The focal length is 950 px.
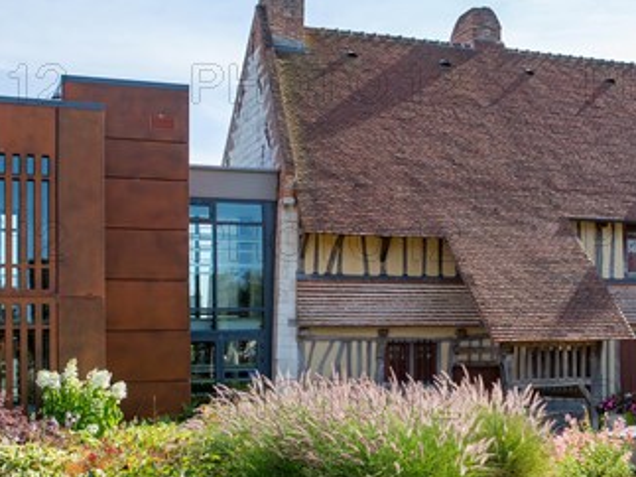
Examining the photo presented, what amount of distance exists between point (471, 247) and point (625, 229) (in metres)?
4.31

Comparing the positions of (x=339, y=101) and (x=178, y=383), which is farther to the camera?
(x=339, y=101)

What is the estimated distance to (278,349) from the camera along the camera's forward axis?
16643 mm

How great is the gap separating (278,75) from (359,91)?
1761 millimetres

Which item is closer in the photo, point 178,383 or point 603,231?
point 178,383

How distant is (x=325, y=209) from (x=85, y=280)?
436 cm

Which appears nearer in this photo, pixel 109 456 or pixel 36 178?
pixel 109 456

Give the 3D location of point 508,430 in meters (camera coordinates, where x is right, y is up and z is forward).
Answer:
(1.77, -1.78, 8.62)

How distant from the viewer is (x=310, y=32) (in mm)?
20637

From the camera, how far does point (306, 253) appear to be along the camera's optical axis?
55.5ft

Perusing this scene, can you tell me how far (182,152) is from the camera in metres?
16.4

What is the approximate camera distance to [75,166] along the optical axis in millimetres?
14714

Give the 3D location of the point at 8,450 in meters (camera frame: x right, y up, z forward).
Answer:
(-3.34, -2.30, 10.42)

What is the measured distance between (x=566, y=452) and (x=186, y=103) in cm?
915

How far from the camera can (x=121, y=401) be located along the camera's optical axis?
1532 cm

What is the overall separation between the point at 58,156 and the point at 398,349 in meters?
6.76

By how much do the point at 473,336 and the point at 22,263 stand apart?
26.3 ft

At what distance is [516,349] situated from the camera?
16675 millimetres

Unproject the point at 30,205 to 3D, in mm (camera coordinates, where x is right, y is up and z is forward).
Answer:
(-4248, 470, 14462)

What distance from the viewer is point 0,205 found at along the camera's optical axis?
1431 cm

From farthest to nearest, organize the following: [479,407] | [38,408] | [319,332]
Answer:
1. [319,332]
2. [38,408]
3. [479,407]

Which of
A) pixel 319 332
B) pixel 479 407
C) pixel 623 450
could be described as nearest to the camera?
pixel 479 407

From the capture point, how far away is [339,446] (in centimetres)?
761
